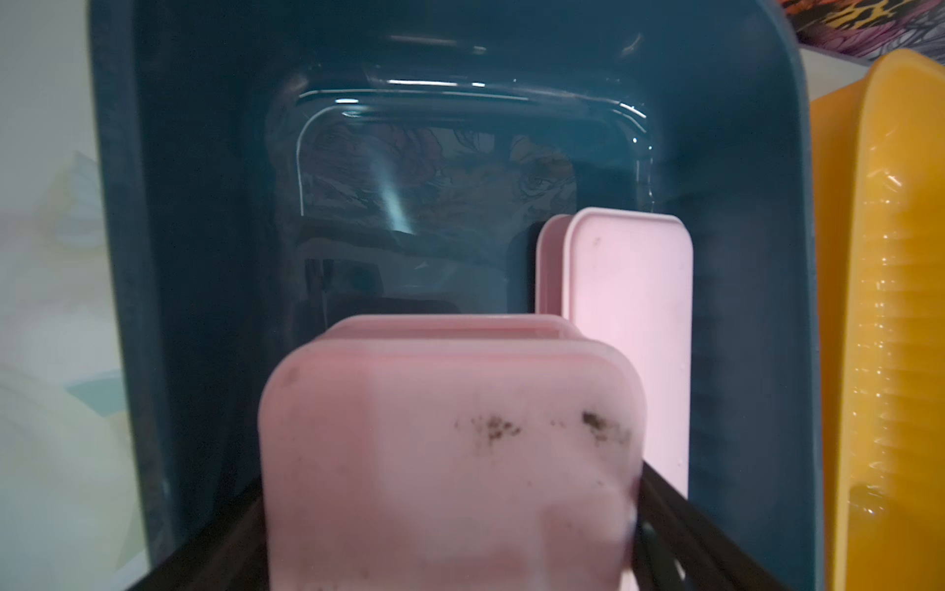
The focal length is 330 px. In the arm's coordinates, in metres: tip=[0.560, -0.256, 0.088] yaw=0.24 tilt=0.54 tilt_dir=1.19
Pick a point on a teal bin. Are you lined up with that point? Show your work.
Teal bin: at (346, 154)
Spot straight below the gripper: (414, 390)
Gap right in the picture ≈ -0.030 m
Gap up in the picture ≈ 0.103 m
Picture right, in the arm's axes = (cos(yaw), sin(yaw)) = (cos(0.24), sin(0.24)) = (0.971, 0.238)
Picture up, in the arm's axes = (-sin(yaw), cos(yaw)) = (-0.238, 0.971)
Move = gap right × picture right + gap up × picture up = -0.030 × (0.971, 0.238) + 0.103 × (-0.238, 0.971) = (-0.054, 0.093) m
New position = tip + move = (0.560, -0.256) + (-0.054, 0.093) = (0.506, -0.163) m
Length of the move = √((-0.054)² + 0.093²) = 0.108 m
Lined up (within 0.02 m)? 0.108 ≥ 0.02, so no
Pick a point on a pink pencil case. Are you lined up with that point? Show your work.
Pink pencil case: at (612, 259)
Spot straight below the gripper: (414, 390)
Gap right in the picture ≈ 0.095 m
Gap up in the picture ≈ 0.059 m
Picture right, in the arm's axes = (cos(yaw), sin(yaw)) = (cos(0.24), sin(0.24)) = (0.971, 0.238)
Picture up, in the arm's axes = (-sin(yaw), cos(yaw)) = (-0.238, 0.971)
Move = gap right × picture right + gap up × picture up = 0.095 × (0.971, 0.238) + 0.059 × (-0.238, 0.971) = (0.078, 0.080) m
New position = tip + move = (0.560, -0.256) + (0.078, 0.080) = (0.638, -0.176) m
Length of the move = √(0.078² + 0.080²) = 0.112 m
Lined up (within 0.02 m)? 0.112 ≥ 0.02, so no
